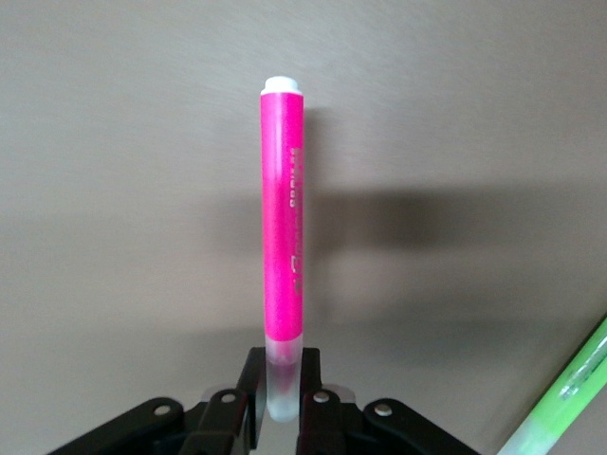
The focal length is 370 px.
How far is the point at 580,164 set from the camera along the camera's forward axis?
15.9cm

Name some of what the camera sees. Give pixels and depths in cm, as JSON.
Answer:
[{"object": "slim magenta-pink felt marker", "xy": [283, 218], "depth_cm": 13.0}]

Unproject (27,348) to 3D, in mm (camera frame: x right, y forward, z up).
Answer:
(-166, 217, -70)

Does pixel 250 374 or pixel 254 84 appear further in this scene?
pixel 254 84

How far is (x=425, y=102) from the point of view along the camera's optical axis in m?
0.157

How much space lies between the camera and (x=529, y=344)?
184 mm

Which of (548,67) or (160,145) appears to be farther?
(160,145)

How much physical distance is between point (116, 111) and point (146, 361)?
5.41 inches

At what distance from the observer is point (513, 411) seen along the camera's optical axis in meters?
0.196

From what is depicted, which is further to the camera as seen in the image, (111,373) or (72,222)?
(111,373)

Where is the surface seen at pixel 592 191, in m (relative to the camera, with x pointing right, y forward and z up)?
(0.127, 0.161, 0.018)

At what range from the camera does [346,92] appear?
15.9 centimetres

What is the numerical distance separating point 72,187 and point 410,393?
0.208m

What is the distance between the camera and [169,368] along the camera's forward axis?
210 mm

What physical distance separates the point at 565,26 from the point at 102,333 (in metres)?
0.267

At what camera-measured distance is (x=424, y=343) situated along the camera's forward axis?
0.623 feet

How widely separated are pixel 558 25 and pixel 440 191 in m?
0.078

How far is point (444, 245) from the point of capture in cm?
17.5
